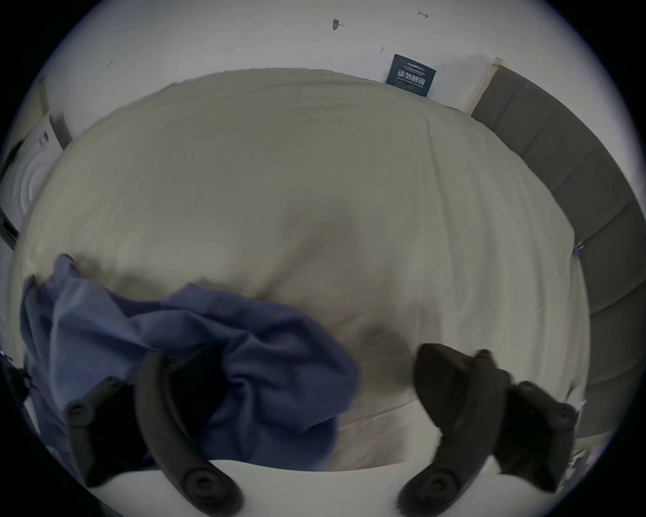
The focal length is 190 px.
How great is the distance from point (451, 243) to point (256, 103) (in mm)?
297

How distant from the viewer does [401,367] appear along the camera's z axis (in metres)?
0.093

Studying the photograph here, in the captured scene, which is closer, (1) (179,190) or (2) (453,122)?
(1) (179,190)

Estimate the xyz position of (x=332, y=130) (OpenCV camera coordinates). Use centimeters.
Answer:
(1.0, -14.0, 18.0)

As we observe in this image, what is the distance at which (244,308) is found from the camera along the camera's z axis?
7.6 cm

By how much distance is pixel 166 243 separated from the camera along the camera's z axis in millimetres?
102

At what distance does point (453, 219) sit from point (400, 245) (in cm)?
7.3

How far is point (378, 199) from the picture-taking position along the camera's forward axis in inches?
5.57

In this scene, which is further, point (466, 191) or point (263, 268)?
point (466, 191)

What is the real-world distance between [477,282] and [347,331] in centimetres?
11.7

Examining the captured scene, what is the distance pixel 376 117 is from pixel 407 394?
0.308 metres

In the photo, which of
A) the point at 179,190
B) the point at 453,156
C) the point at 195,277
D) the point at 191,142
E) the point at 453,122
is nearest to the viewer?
the point at 195,277

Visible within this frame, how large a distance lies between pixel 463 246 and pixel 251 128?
0.786 ft

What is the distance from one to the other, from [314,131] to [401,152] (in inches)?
3.83

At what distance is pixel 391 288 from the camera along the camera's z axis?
112 mm

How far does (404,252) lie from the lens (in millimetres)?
124

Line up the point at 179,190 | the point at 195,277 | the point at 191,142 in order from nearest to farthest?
the point at 195,277 → the point at 179,190 → the point at 191,142

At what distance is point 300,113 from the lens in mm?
193

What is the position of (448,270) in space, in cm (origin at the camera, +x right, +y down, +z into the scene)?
(9.3, 0.9, 12.3)

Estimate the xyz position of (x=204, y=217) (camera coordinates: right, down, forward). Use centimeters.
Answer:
(-8.3, -2.9, 11.5)

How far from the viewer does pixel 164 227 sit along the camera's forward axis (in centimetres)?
10.7

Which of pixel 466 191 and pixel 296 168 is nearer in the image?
pixel 296 168

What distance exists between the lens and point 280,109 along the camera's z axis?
19.4 cm
